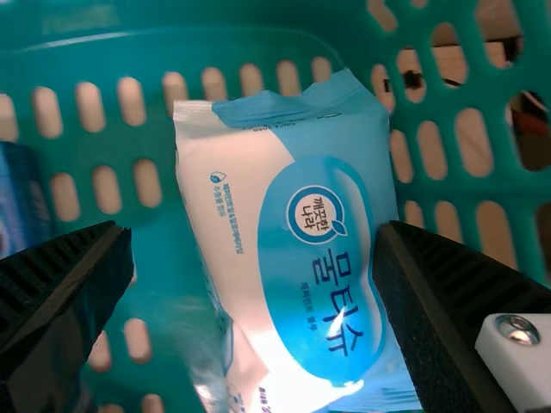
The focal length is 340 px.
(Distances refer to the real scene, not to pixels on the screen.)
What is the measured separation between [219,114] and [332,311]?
88mm

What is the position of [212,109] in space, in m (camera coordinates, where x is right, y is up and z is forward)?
(-0.027, 0.038, 0.141)

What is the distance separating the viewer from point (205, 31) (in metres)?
0.158

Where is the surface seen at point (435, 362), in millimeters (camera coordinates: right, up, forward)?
(34, -34, 71)

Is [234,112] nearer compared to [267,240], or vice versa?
[267,240]

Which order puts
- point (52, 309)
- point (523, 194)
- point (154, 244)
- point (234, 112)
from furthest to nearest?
point (154, 244)
point (234, 112)
point (523, 194)
point (52, 309)

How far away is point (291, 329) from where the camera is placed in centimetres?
11.8

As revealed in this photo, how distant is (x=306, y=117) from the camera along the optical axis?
12.6 cm

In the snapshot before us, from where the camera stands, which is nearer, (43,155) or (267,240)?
(267,240)

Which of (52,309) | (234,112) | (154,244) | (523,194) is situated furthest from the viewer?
(154,244)

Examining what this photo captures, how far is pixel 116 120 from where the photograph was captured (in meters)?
0.154

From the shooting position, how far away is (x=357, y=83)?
0.484 feet

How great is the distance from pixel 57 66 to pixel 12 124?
0.032 metres

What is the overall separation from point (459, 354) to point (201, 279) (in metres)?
0.121

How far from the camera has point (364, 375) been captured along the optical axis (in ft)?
0.402

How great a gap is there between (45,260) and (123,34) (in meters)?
0.110

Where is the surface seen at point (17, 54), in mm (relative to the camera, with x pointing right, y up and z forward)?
(-113, 64, 146)

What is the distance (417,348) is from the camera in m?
0.081

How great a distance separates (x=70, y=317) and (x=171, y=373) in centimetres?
10.1

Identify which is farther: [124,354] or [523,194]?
[124,354]

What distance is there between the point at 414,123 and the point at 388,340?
0.277 ft

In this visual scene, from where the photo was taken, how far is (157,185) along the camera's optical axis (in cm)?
15.7

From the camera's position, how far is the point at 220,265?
118 millimetres
